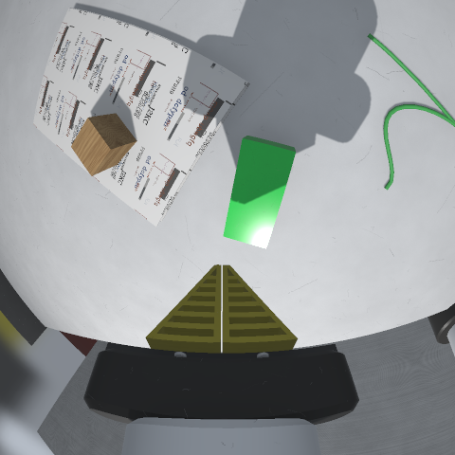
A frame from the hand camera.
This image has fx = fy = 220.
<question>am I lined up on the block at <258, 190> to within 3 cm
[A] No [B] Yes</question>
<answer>[A]</answer>
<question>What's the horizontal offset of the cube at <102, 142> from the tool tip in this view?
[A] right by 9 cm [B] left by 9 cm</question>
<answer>[B]</answer>
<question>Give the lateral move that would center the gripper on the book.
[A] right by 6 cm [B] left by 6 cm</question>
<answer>[B]</answer>
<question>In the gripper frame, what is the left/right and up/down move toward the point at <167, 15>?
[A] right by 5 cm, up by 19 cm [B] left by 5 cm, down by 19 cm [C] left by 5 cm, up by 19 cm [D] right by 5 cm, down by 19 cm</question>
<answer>[C]</answer>
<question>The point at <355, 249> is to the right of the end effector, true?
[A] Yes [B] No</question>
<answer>[A]</answer>
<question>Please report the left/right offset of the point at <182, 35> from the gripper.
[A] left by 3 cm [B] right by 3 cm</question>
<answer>[A]</answer>
